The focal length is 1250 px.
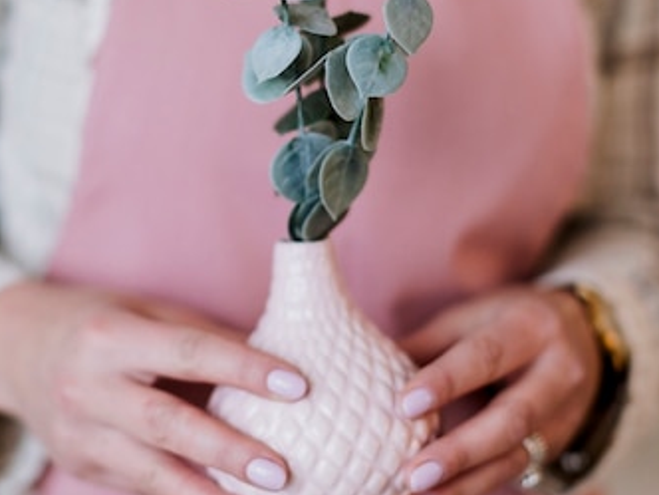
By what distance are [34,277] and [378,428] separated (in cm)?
27

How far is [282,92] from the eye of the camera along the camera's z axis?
0.44 metres

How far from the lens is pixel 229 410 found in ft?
1.67

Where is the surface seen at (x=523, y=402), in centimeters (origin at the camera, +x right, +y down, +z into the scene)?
(9, 7, 59)

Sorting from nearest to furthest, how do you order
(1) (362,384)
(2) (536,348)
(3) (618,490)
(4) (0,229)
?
(1) (362,384), (2) (536,348), (4) (0,229), (3) (618,490)

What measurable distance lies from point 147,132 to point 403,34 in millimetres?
240

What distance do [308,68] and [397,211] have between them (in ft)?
0.70

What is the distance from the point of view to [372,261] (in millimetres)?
643

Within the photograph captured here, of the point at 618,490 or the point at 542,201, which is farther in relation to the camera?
the point at 618,490

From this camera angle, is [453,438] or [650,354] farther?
[650,354]

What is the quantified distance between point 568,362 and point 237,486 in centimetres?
20

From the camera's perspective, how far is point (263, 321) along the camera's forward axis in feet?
1.72

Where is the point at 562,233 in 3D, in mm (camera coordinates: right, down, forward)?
(153, -9, 827)

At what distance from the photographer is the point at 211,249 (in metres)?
0.63

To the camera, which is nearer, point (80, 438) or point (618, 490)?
point (80, 438)

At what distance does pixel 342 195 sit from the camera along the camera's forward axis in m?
0.46

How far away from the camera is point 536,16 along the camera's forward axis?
70 cm

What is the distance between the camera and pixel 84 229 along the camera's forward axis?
0.65 metres

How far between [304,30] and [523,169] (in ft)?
0.93

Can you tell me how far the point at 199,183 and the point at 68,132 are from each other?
0.09 metres

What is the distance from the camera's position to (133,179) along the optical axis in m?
0.63

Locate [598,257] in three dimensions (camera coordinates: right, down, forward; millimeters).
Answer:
(159, 6, 748)

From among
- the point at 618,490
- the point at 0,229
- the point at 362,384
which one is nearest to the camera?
the point at 362,384
